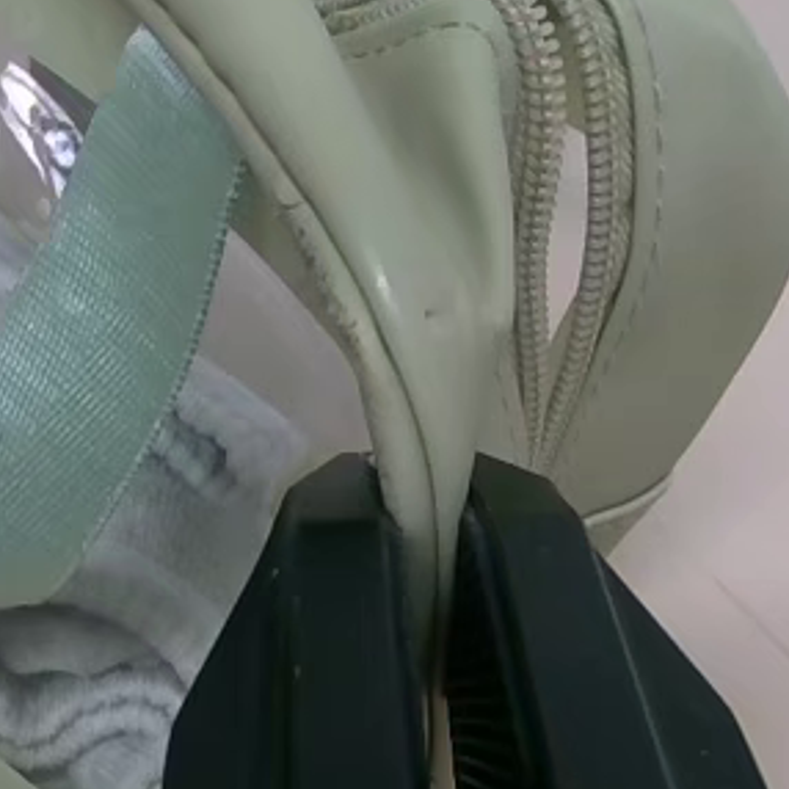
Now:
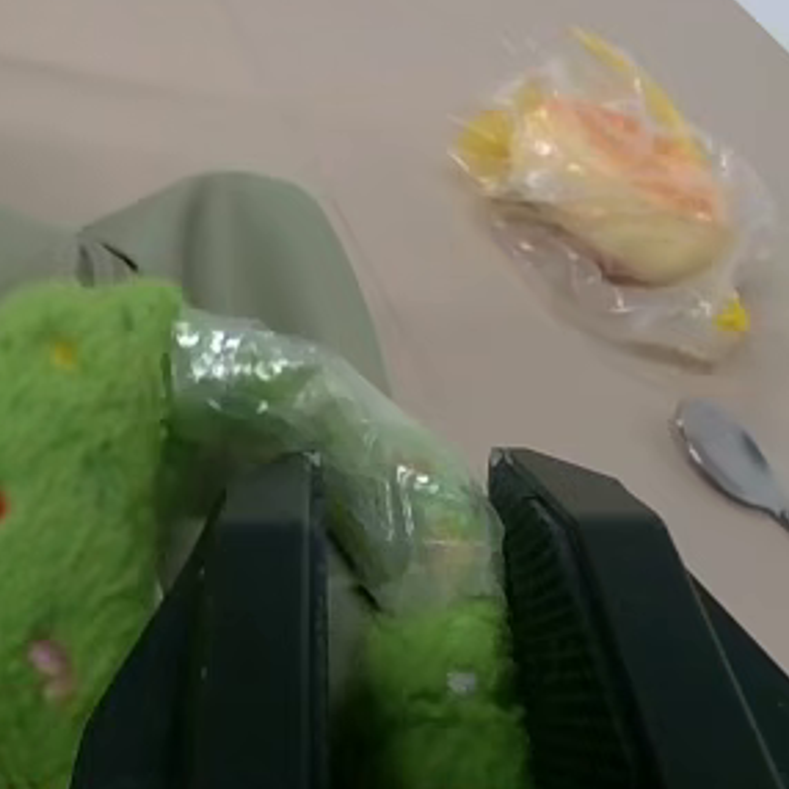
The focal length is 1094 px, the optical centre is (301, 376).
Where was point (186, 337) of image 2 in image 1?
moved
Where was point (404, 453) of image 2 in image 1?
moved
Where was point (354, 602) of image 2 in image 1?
moved
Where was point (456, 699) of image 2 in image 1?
moved
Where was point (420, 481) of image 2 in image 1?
moved
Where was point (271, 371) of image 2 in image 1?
moved
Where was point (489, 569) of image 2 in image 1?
moved
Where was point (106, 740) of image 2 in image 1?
on the gripper
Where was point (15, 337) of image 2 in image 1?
moved
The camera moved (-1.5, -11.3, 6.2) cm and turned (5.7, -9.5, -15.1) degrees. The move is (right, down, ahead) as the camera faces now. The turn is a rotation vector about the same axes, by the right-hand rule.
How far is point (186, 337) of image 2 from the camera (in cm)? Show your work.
Match in image 1: it moved, so can't triangulate
Estimated depth: about 10.2 cm
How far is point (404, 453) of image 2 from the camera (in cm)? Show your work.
Match in image 1: it moved, so can't triangulate
Estimated depth: about 9.6 cm
